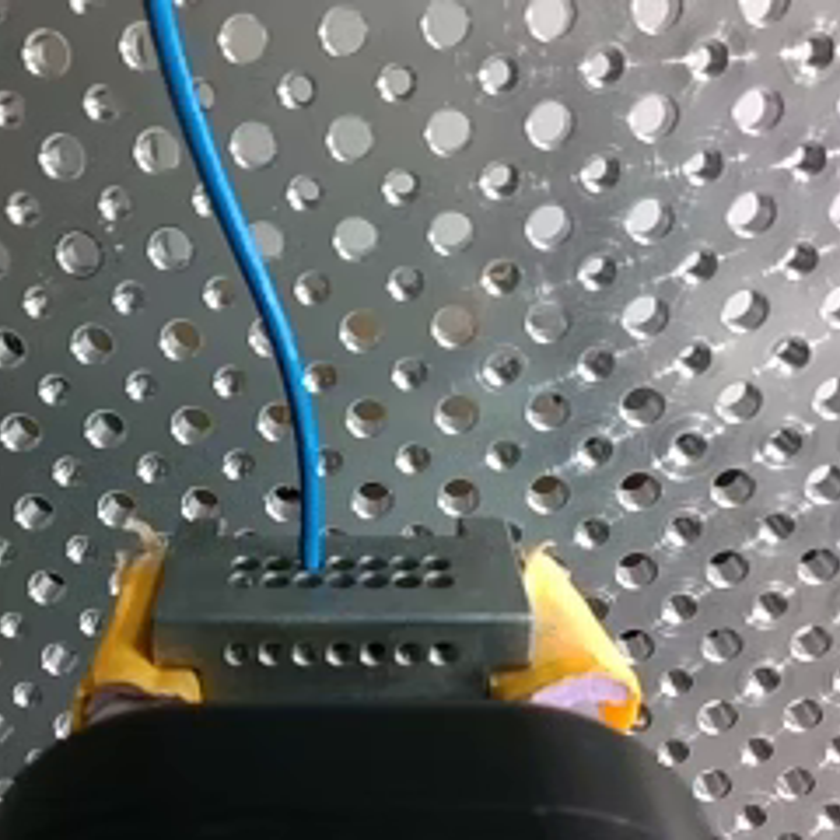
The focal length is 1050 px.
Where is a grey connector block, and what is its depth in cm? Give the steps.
Pixel: (386, 628)
Edge pixels: (155, 613), (526, 608)
Span in the image = sqrt((526 - 155)^2 + (613 - 608)^2) = 371 px
True span ≈ 3.9 cm
Depth = focal length * true span / span in the image = 1050 * 3.9 / 371 = 11.0 cm
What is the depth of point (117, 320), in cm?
23.2
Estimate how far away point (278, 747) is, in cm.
7.5
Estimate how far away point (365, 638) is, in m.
0.111
